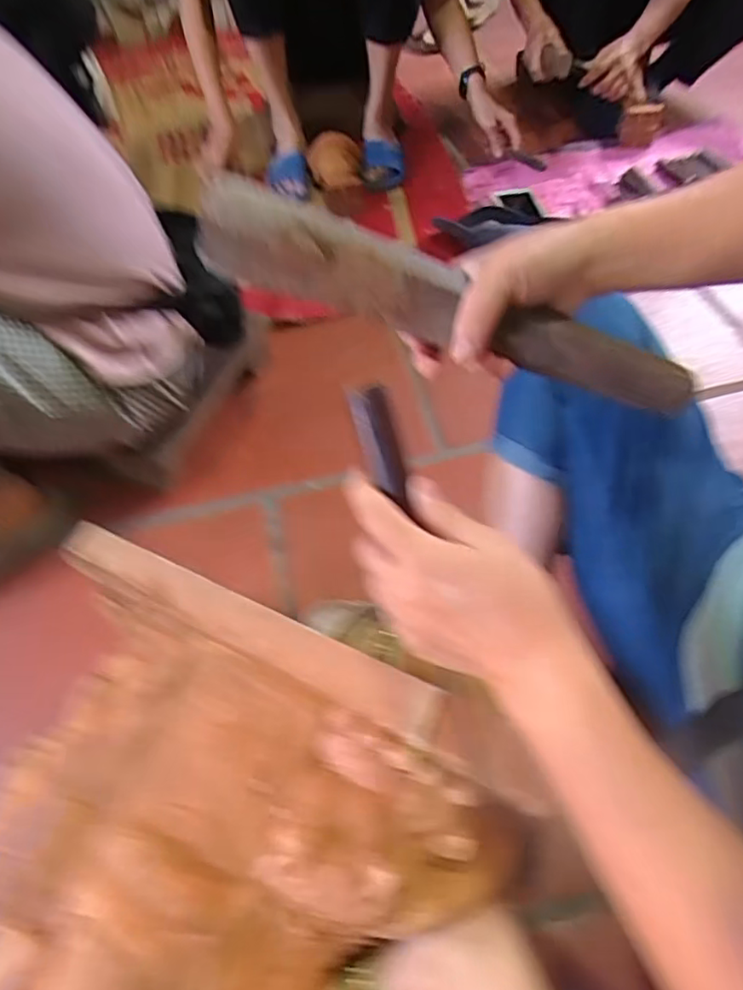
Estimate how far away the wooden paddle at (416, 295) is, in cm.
37.4
